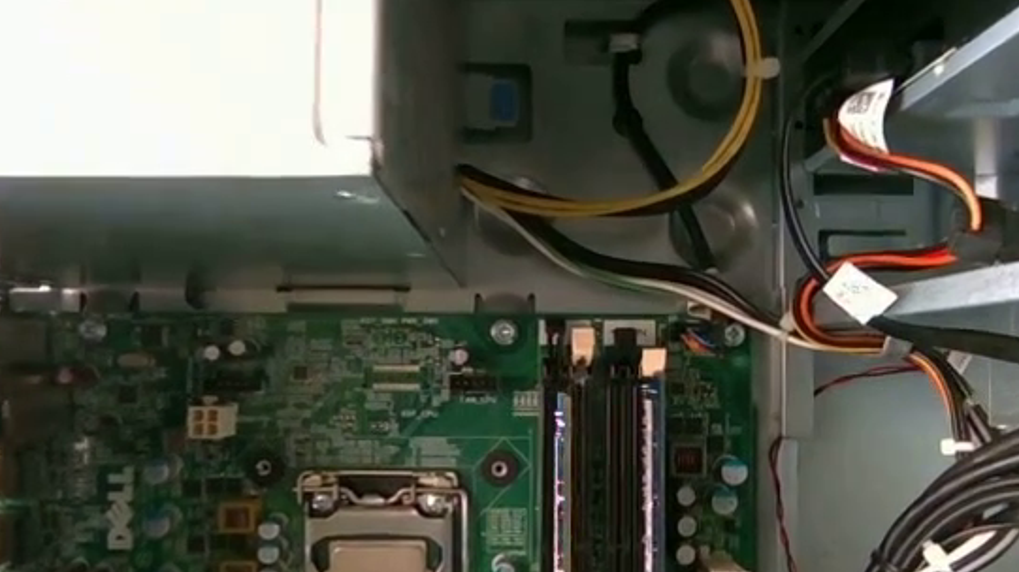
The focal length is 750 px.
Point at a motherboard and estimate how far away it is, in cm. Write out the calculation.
Pixel: (306, 514)
Edge pixels: (26, 557), (753, 542)
Size in the image = √((753 - 26)² + (557 - 542)²) = 727 px
Physical size ≈ 22.9 cm
Distance = focal length × physical size / size in the image = 750 × 22.9 / 727 = 23.6 cm
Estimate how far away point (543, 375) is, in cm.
23.5
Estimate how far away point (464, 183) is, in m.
0.224
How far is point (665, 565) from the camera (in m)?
0.228
